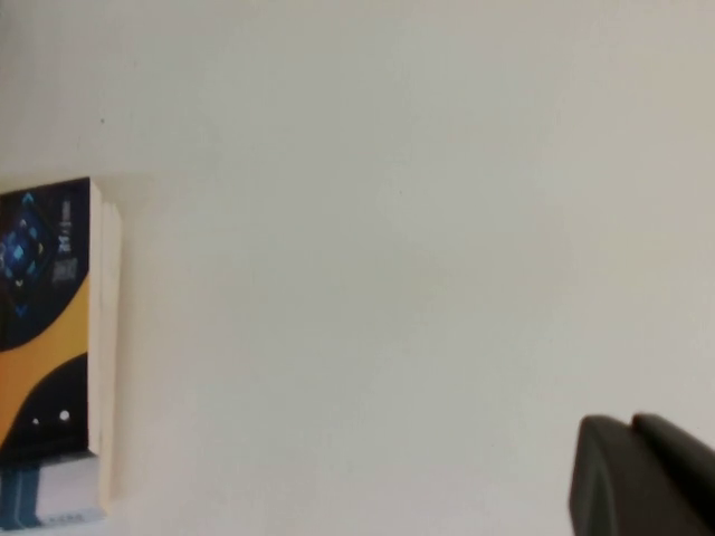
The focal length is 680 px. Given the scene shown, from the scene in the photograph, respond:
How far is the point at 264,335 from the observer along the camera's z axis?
0.412m

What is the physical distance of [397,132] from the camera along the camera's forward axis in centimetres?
48.3

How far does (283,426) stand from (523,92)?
294mm

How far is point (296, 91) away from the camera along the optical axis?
1.672ft

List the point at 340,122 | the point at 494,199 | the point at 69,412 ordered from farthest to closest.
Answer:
1. the point at 340,122
2. the point at 494,199
3. the point at 69,412

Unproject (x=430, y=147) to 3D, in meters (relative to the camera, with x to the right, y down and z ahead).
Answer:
(0.053, -0.094, 0.474)

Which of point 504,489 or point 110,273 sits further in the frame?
point 110,273

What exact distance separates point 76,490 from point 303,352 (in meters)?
0.140

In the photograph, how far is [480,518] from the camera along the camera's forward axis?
13.82 inches

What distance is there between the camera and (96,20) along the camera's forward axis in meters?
0.563

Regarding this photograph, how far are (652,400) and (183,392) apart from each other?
0.867 ft

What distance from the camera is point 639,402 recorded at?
1.228 feet

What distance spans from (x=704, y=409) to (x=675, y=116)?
0.212 meters

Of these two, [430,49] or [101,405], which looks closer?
[101,405]

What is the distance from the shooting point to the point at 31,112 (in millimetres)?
519

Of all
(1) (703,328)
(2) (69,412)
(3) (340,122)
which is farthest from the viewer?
(3) (340,122)

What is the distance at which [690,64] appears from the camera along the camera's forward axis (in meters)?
0.494

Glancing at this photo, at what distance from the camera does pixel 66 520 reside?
34.8 cm

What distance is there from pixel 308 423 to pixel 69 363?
0.132m

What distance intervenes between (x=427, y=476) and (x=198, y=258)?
20.2cm

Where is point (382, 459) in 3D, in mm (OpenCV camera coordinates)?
(15, 96, 369)

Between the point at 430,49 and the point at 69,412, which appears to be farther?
the point at 430,49

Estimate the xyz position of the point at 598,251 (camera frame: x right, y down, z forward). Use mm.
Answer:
(151, -19, 423)
